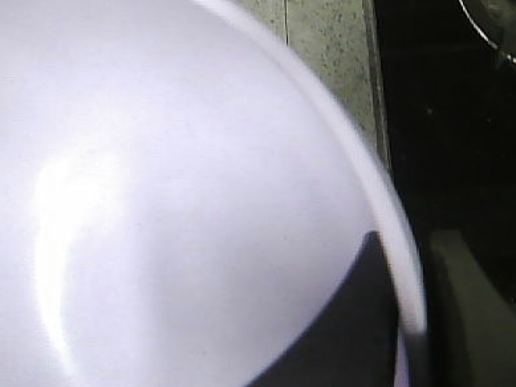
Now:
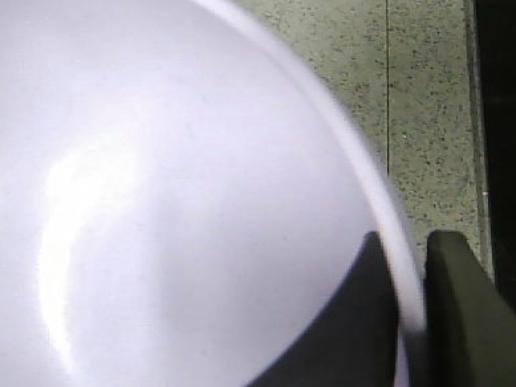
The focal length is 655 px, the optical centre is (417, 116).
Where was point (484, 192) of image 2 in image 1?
[379, 87]
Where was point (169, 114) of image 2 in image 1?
moved
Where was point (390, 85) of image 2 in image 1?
[287, 0]
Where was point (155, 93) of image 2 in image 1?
moved
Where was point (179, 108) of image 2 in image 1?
moved
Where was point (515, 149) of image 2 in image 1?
[405, 45]
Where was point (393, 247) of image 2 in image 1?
on the gripper
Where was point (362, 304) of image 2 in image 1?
on the gripper
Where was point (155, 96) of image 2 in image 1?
moved
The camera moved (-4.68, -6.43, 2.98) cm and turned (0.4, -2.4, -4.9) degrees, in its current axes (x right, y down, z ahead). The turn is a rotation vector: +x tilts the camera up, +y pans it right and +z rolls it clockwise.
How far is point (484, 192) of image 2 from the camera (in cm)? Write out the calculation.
Match in image 1: (379, 87)
Lens distortion: small
With the camera's turn undone = (379, 87) rotated by (-0.4, 2.4, 4.9) degrees = (409, 90)
Parallax in y = 90 − 192 = -102 px
Pixels from centre = 90 − 116 = -26 px
Depth = (focal length × move down − pixels from centre × move ahead) ÷ parallax = (655 × (-6.43) − (-26) × 2.98) ÷ (-102) = (-4211.65 − (-77.48)) ÷ (-102) = -4134.17 ÷ (-102) = 40.5 cm
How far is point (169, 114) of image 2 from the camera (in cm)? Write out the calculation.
Match in image 1: it moved, so can't triangulate
Depth ≈ 14.4 cm
